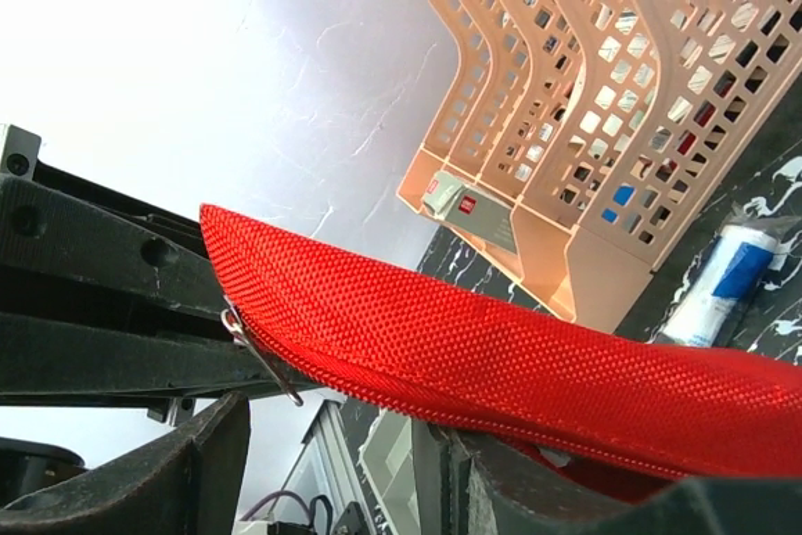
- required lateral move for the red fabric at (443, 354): right
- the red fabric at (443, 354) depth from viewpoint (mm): 109
